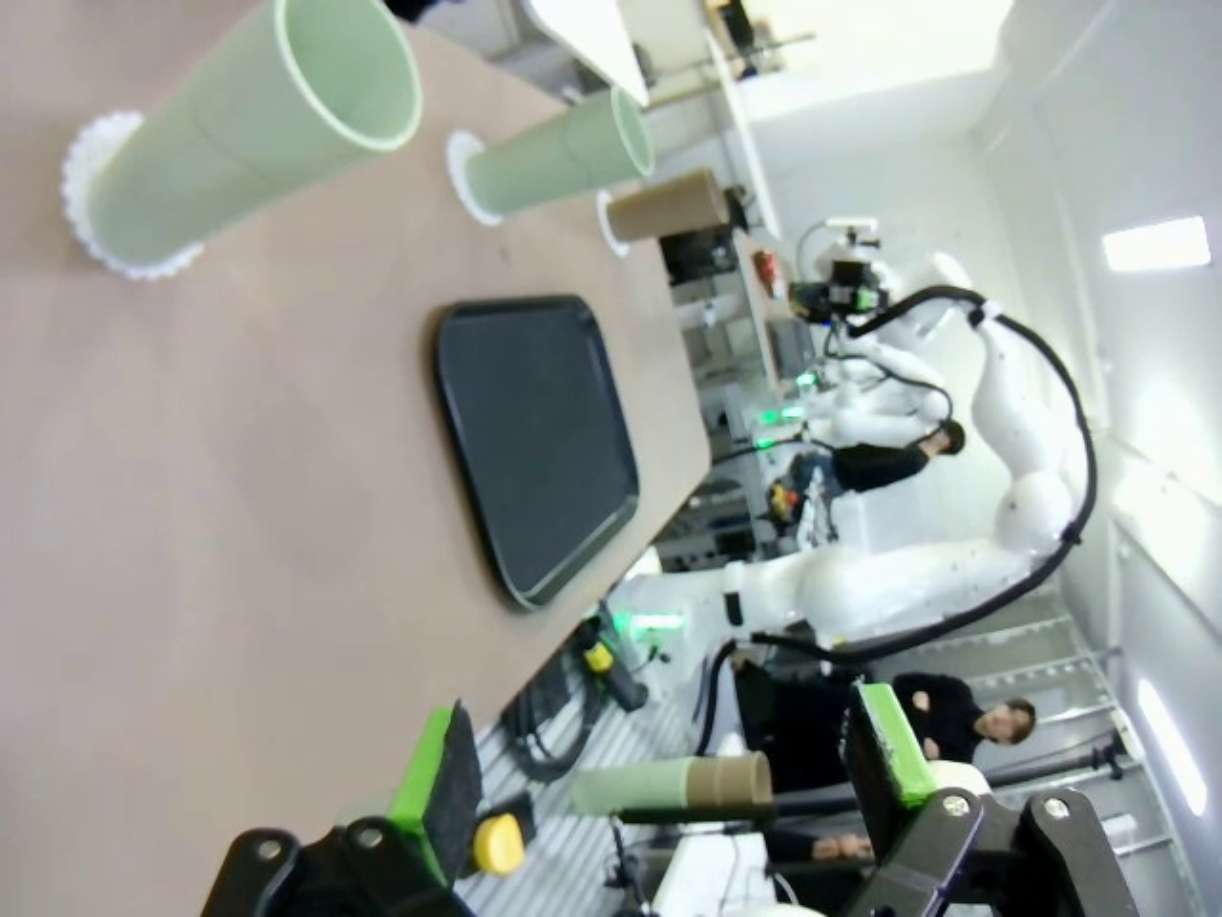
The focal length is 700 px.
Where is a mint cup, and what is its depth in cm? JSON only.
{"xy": [226, 144], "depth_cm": 21.8}
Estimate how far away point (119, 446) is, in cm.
26.7
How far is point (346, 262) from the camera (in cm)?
43.7
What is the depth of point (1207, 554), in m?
2.401
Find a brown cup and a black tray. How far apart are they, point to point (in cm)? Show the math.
Brown cup: pixel (690, 201), depth ≈ 88.1 cm
Black tray: pixel (524, 371), depth ≈ 63.9 cm
Gap in the image plane ≈ 32.5 cm
Depth gap = 88.1 - 63.9 = 24.2 cm
Straight-line distance = √(gap in the image plane² + depth gap²) = √(32.5² + 24.2²) = 40.5 cm
